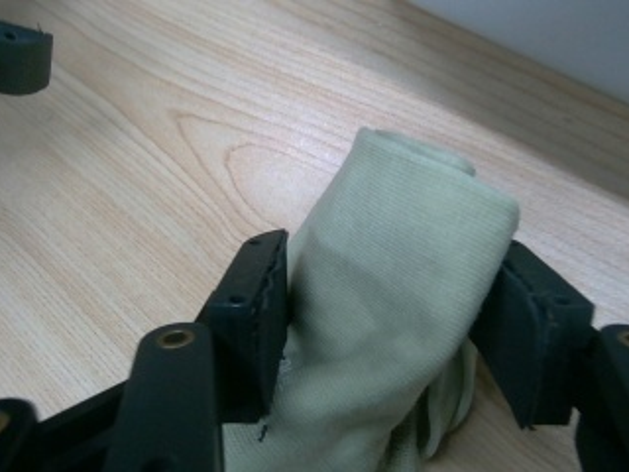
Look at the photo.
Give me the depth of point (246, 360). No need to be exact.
0.07 meters.

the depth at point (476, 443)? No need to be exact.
0.10 meters.

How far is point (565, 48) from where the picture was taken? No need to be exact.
0.11 meters.

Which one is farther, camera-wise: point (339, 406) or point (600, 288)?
Point (600, 288).

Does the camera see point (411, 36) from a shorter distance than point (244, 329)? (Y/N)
N.

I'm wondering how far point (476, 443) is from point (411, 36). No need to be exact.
0.12 meters.

